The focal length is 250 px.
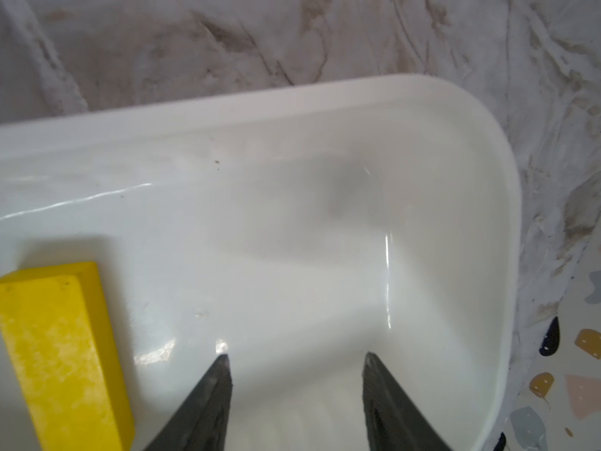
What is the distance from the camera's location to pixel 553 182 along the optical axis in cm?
18.4

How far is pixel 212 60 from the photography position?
0.106 m

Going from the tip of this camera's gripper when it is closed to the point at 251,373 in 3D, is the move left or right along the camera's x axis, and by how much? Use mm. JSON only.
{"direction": "left", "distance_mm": 27}

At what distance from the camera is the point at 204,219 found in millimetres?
116

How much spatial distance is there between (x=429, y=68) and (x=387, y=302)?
0.125 meters

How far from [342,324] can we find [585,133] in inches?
8.50

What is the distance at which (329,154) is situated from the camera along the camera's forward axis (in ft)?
0.421

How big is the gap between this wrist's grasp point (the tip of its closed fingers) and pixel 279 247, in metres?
0.054

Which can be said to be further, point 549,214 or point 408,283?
point 549,214

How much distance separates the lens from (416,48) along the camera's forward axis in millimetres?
131

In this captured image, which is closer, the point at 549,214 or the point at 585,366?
the point at 549,214

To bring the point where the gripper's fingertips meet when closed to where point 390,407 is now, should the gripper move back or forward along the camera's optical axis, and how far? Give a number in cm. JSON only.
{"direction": "back", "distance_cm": 2.6}

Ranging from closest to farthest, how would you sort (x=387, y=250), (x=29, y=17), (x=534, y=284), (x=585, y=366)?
(x=29, y=17)
(x=387, y=250)
(x=534, y=284)
(x=585, y=366)

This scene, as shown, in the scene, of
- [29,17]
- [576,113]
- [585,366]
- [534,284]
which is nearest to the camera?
[29,17]

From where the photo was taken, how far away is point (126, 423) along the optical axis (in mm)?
121

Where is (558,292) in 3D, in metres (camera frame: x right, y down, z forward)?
(0.219, 0.053, 0.217)

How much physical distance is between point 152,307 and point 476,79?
207 mm

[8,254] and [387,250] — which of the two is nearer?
[8,254]

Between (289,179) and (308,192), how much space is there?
12 mm

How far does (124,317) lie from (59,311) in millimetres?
25

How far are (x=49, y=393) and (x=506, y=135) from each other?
26.8cm

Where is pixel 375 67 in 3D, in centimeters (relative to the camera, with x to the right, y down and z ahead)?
(3.7, -7.4, 12.7)

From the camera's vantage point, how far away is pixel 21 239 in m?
0.098

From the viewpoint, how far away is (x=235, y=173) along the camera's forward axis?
0.383 feet

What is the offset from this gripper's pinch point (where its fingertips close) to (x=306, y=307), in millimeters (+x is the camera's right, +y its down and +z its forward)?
(4, -7, 46)

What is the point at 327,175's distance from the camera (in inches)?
5.10

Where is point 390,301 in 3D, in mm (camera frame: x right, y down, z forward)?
(55, 43, 156)
